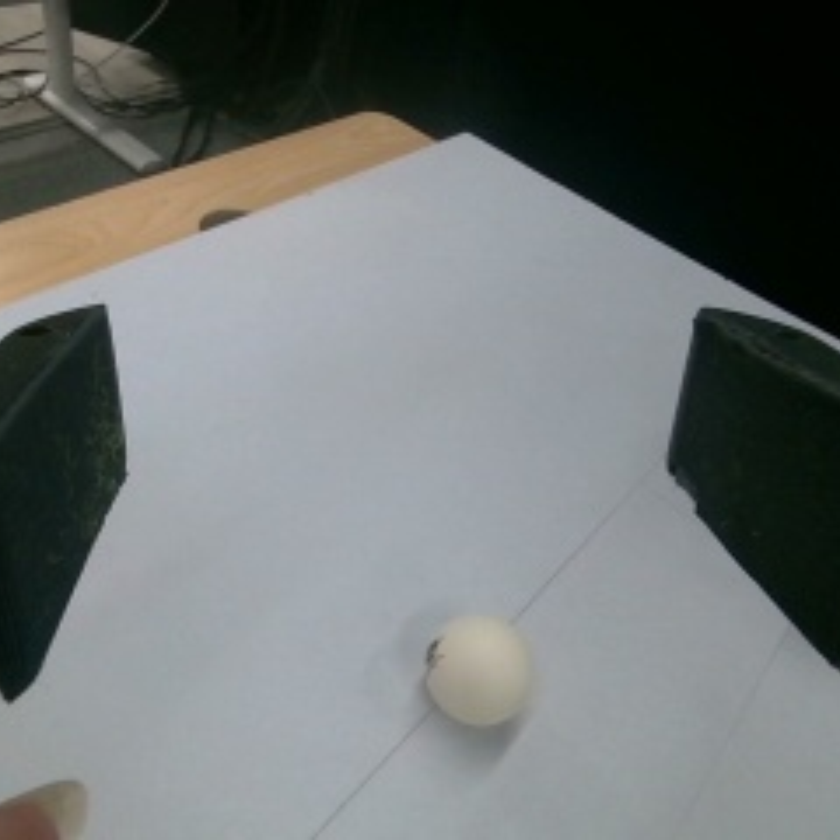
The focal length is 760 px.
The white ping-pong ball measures 36 mm across.
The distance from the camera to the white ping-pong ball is 269 mm.
